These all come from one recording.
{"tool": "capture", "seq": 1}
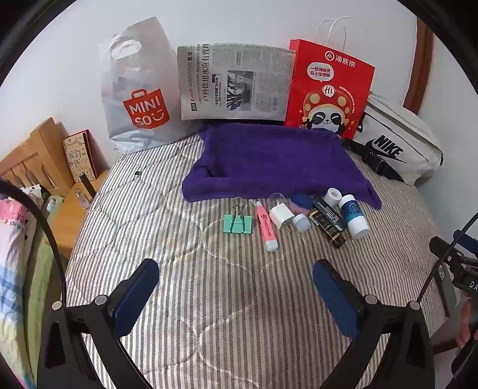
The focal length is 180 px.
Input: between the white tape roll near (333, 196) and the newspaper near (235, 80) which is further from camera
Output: the newspaper
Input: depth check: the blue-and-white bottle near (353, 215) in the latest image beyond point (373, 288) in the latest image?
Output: yes
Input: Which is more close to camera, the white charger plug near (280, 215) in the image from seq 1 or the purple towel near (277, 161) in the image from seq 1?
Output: the white charger plug
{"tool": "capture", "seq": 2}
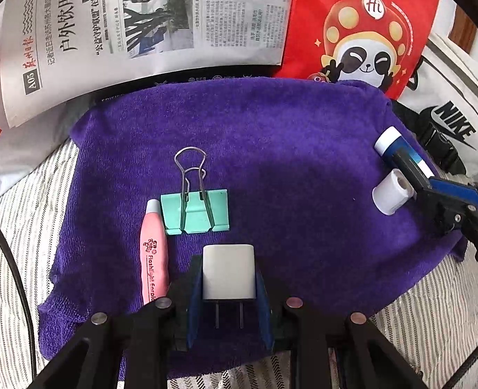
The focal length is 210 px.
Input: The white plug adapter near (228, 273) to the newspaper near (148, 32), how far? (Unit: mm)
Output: around 198 millimeters
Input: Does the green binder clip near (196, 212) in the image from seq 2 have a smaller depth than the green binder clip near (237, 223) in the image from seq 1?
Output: yes
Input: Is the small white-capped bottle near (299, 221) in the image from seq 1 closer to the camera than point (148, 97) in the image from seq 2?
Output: no
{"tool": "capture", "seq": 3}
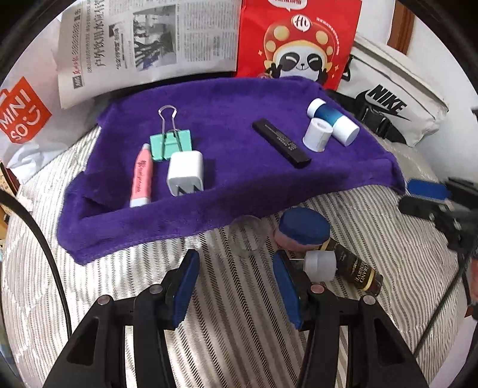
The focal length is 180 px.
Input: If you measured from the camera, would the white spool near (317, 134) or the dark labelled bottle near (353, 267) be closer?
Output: the dark labelled bottle
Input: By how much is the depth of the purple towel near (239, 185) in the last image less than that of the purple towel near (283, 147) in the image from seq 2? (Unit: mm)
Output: 64 millimeters
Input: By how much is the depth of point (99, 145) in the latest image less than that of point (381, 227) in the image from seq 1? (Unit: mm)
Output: 140 millimeters
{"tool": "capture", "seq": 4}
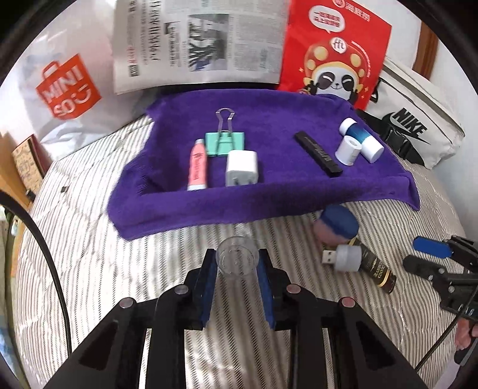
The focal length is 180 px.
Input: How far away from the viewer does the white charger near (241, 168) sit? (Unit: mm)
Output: around 158 millimeters
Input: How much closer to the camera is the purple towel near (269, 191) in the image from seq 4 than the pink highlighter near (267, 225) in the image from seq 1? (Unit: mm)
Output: 130 millimeters
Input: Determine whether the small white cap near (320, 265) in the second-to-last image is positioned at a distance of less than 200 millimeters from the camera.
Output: yes
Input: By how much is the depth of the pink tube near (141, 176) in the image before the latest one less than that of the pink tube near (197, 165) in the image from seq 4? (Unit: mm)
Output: 30 millimeters
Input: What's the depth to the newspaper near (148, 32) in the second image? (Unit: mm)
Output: around 134 millimeters
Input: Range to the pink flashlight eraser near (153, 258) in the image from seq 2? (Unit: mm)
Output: around 111 millimeters
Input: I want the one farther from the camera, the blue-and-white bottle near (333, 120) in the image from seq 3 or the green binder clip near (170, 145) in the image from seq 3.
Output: the blue-and-white bottle
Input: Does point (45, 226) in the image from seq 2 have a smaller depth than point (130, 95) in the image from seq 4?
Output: yes
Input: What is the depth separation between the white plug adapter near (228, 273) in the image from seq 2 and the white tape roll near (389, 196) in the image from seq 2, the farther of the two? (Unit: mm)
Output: around 48 millimeters
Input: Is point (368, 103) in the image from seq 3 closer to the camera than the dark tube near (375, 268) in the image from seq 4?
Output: no
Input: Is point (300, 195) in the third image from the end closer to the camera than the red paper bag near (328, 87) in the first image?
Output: yes
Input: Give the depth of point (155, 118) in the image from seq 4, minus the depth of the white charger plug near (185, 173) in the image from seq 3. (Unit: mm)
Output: 65 millimeters
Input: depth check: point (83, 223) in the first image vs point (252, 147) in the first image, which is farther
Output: point (252, 147) in the first image
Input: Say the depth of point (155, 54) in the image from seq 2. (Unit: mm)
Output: around 151 millimeters
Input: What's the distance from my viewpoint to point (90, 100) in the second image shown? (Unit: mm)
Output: around 168 millimeters
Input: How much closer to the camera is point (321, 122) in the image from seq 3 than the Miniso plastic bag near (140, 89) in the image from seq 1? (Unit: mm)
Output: 79 millimeters
